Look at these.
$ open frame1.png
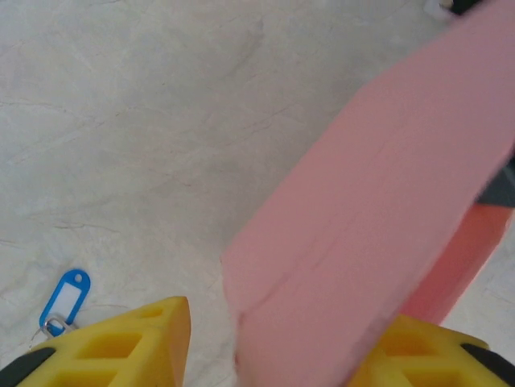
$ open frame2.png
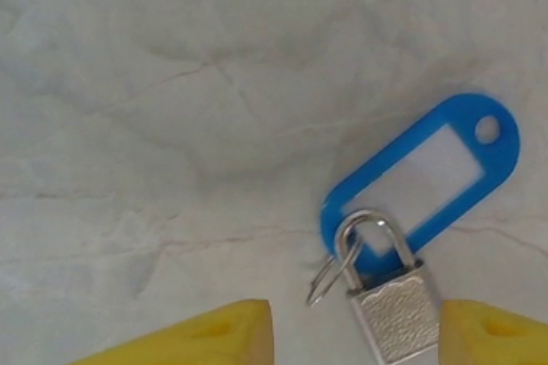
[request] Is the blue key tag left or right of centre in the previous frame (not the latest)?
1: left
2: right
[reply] 1: left
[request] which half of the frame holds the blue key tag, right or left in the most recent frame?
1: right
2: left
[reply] 1: right
